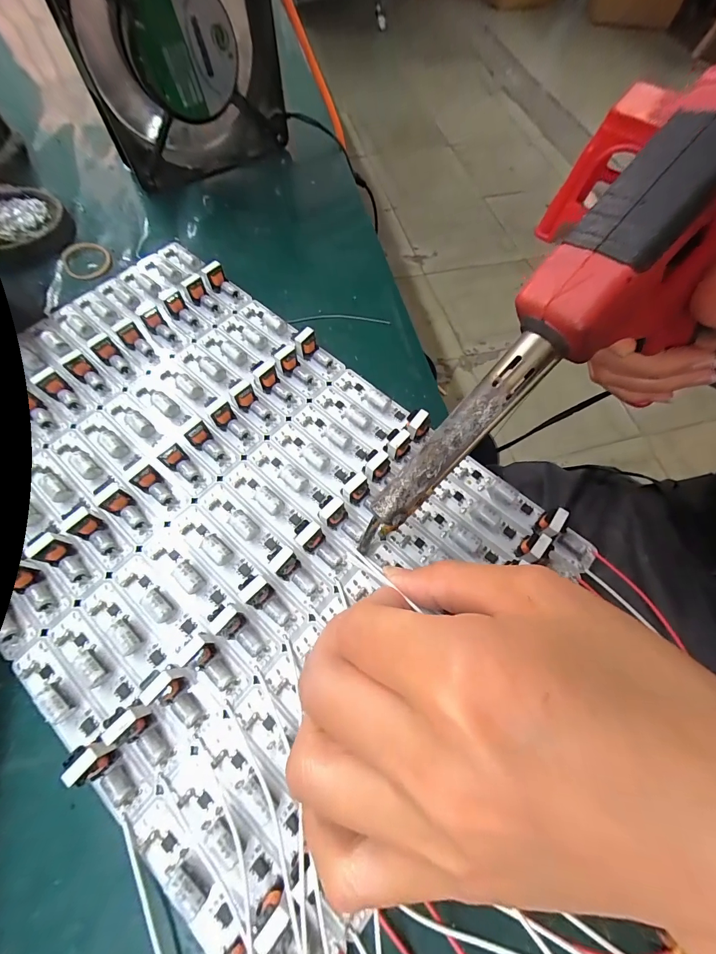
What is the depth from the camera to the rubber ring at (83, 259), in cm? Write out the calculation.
Edges: (60, 261), (113, 261)
Physical size across the line of sight ≈ 3.4 cm
Size in pixels = 113 - 60 = 53 px
Focal length ≈ 370 px
Depth = focal length × physical size / size in pixels = 370 × 3.4 / 53 = 23.7 cm
